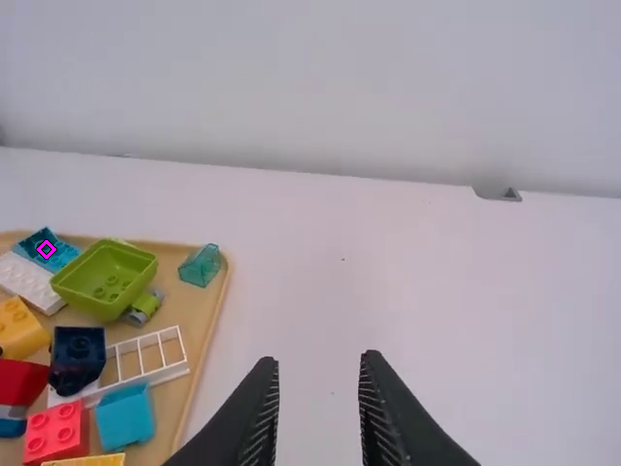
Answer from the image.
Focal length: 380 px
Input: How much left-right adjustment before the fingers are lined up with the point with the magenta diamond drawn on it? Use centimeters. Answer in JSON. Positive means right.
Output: {"right_cm": -27.9}
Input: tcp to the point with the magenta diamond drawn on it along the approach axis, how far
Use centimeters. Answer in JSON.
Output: {"result_cm": 26.9}
